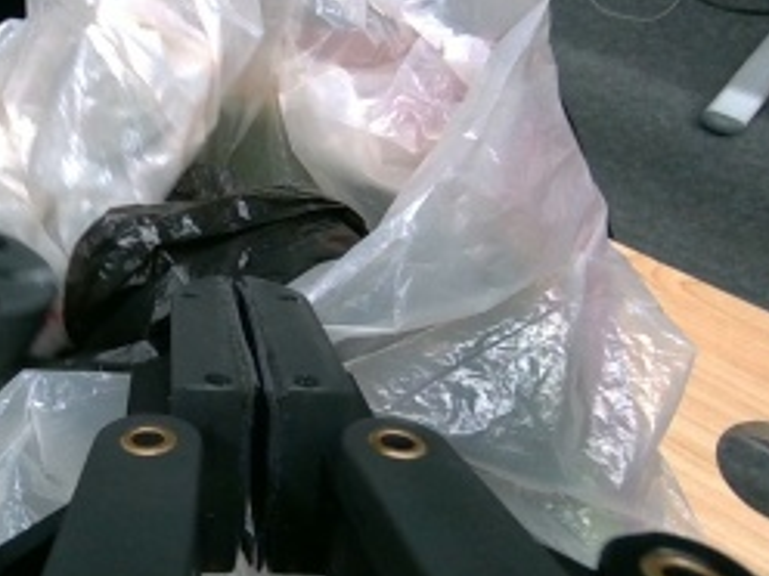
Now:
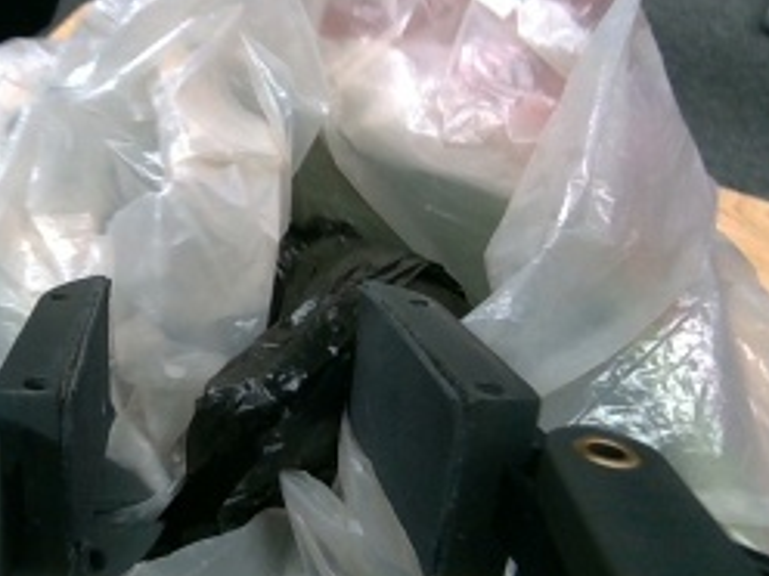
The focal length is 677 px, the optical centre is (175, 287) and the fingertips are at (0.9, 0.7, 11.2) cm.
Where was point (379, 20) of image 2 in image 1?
[347, 46]
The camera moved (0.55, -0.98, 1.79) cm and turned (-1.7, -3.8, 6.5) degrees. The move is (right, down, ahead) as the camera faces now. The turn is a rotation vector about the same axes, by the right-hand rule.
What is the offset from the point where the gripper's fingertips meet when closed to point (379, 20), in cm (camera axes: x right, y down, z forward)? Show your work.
Match in image 1: (347, 46)
Lens distortion: too large to triangulate
Depth ≈ 15.2 cm
Right of the camera = (x − centre x) × depth / focal length = (379 − 175) × 15.2 / 677 = 4.6 cm
Down from the camera = (y − centre y) × depth / focal length = (20 − 287) × 15.2 / 677 = -6.0 cm
Offset = (right, down, depth) − fingertips = (4.6, -6.0, 15.2) − (0.9, 0.7, 11.2) = (3.7, -6.7, 4.0) cm
Between the fingers? no
